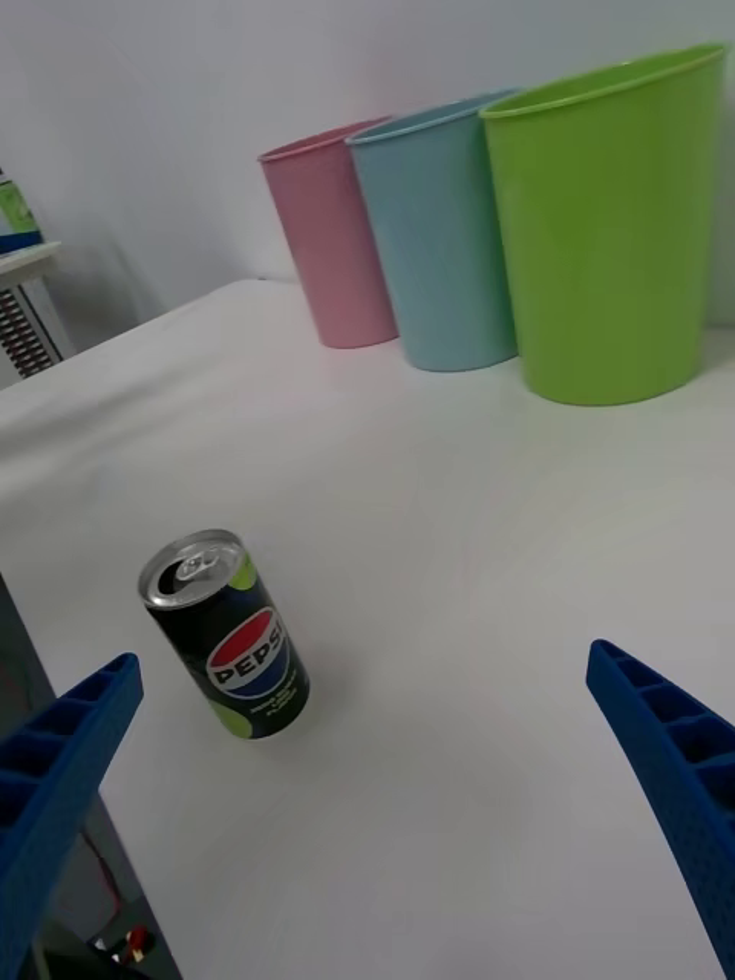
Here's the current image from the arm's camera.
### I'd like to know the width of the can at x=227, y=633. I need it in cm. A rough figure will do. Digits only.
5

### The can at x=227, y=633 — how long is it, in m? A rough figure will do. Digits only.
0.11

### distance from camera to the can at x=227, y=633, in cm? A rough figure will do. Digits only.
27

